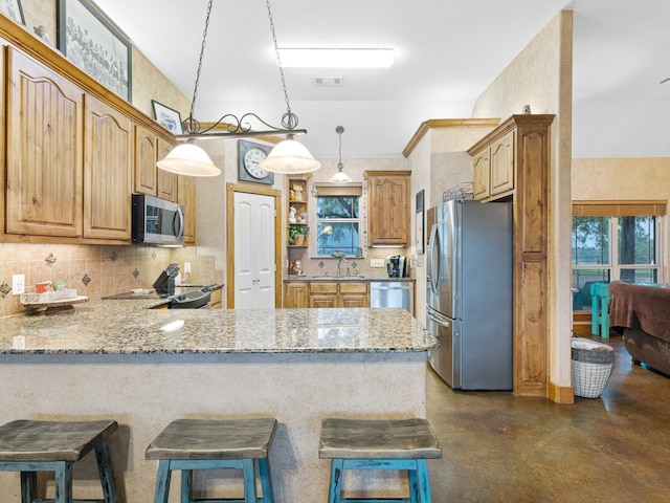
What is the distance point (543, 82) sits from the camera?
3.20 m

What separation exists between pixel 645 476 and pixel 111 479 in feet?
8.65

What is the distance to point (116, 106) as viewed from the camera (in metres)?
2.72

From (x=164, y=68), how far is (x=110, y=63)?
83 cm

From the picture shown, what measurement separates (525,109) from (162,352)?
3.36m

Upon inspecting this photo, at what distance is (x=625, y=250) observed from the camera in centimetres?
573

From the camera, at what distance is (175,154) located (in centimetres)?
206

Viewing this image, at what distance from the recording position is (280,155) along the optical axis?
205cm

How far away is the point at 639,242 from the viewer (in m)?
5.70

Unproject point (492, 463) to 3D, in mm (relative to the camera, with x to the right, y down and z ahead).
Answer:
(905, 1217, 2205)

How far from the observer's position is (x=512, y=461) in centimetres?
222

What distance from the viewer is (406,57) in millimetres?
3635

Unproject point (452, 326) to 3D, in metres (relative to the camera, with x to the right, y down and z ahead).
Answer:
(1.04, 0.66, 3.38)

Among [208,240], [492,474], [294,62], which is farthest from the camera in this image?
[208,240]

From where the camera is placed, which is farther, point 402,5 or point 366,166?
point 366,166

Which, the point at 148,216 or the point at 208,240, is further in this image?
the point at 208,240

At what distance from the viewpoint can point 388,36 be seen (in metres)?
3.29

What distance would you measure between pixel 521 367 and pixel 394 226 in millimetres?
2732

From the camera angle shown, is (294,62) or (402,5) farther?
(294,62)

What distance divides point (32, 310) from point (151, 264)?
156 centimetres

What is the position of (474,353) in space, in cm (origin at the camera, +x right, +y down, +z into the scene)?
(121, 88, 332)

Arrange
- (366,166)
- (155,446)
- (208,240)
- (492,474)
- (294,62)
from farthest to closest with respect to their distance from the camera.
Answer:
(366,166)
(208,240)
(294,62)
(492,474)
(155,446)

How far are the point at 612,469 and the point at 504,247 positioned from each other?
171 cm
